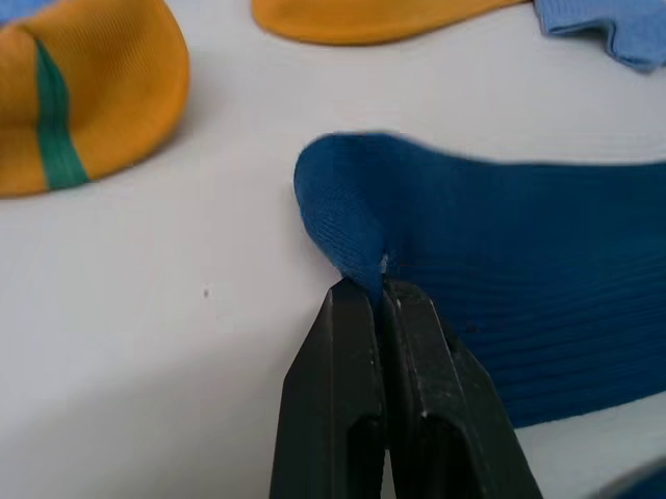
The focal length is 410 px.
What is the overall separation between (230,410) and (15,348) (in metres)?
0.05

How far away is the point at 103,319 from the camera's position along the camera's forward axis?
95 millimetres

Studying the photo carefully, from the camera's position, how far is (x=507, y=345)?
9.9 cm

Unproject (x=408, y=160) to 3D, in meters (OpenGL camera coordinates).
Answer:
(0.021, 0.024, -0.115)

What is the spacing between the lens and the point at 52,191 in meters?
0.12

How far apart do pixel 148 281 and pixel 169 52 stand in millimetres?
76

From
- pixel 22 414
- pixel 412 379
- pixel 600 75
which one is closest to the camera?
pixel 412 379

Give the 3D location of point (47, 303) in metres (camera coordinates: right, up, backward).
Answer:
(-0.067, -0.013, -0.096)

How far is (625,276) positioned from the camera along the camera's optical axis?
116 millimetres

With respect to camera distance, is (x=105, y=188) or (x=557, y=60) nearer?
(x=105, y=188)

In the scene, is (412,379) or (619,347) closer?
(412,379)

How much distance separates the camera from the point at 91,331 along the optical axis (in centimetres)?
9.3

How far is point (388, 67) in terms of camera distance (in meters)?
0.18

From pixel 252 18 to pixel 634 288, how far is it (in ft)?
0.61

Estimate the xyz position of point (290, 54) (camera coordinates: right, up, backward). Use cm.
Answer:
(-1.7, 8.2, -17.5)

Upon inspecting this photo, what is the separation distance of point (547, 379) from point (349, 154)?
7.3 centimetres

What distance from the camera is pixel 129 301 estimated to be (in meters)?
0.10

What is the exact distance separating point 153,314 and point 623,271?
5.04 inches

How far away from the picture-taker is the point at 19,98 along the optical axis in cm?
10.7

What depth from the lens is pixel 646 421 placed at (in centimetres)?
9.4

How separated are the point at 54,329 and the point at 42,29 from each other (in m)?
0.08

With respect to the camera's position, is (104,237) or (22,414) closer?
(22,414)

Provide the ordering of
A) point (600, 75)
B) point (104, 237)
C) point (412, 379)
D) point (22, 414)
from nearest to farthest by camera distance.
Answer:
1. point (412, 379)
2. point (22, 414)
3. point (104, 237)
4. point (600, 75)
